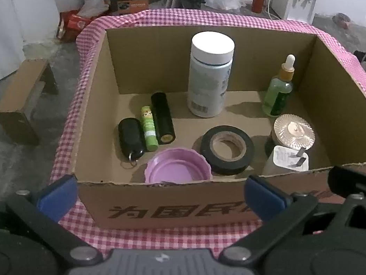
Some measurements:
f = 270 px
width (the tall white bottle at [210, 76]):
1.9 inches
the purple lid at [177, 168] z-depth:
11.9 inches
